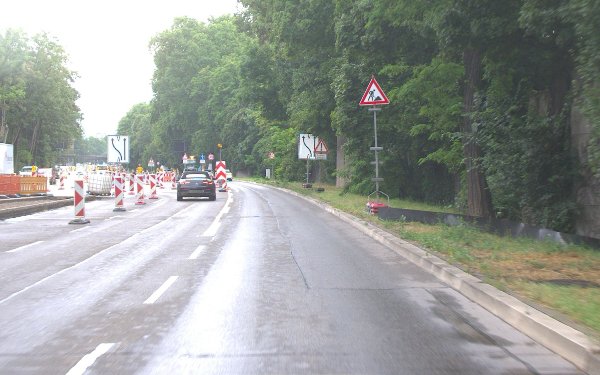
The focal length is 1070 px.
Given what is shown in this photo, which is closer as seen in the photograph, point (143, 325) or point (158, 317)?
point (143, 325)

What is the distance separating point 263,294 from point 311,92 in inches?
2212

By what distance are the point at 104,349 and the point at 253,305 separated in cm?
323

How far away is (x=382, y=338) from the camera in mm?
9839

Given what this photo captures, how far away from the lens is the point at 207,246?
67.5 feet

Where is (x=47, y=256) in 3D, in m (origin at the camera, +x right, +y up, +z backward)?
(-4.38, -1.26, -18.73)

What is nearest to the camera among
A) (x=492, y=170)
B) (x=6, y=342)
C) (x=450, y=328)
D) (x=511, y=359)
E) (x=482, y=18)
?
(x=511, y=359)

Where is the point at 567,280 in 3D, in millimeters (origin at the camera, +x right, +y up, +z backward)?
(3396, -1209, -13523)

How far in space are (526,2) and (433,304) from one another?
1155 cm

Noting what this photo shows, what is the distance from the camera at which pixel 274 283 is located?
14302 millimetres

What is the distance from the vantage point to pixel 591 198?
898 inches

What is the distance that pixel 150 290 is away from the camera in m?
13.6

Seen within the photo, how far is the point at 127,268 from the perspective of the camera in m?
16.5

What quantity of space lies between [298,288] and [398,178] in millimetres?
31924

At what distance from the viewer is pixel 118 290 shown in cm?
1356

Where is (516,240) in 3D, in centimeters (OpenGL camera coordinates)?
(414, -107, -2029)

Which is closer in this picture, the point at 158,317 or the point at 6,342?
the point at 6,342

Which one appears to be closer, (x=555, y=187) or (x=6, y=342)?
(x=6, y=342)

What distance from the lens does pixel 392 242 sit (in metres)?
21.3

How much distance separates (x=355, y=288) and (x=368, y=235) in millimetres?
9826

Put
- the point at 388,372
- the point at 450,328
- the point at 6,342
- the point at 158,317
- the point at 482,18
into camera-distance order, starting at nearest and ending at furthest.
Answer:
the point at 388,372, the point at 6,342, the point at 450,328, the point at 158,317, the point at 482,18

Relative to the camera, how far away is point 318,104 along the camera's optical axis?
6471 centimetres

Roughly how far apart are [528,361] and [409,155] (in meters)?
36.7
